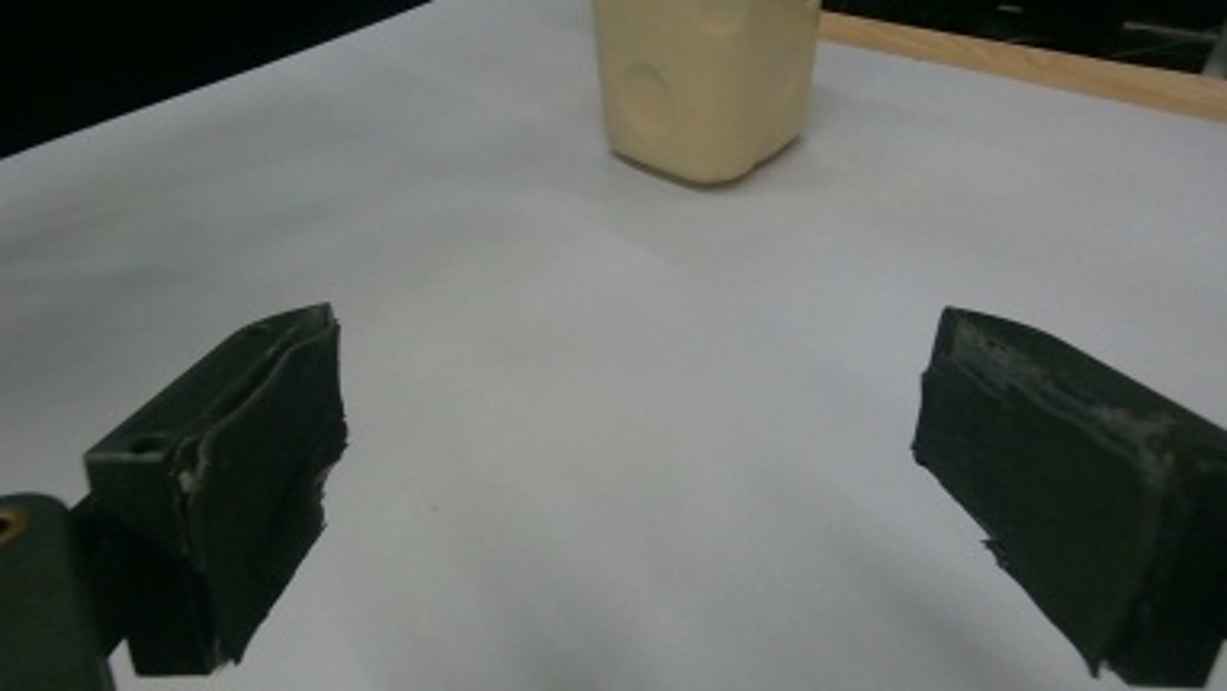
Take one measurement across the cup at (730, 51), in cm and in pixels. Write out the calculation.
Real size ≈ 9.6 cm
Edge pixels: (599, 51), (814, 51)
Size in pixels = 814 − 599 = 215 px
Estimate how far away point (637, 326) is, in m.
0.26
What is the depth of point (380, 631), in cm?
18.4
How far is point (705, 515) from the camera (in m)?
0.20
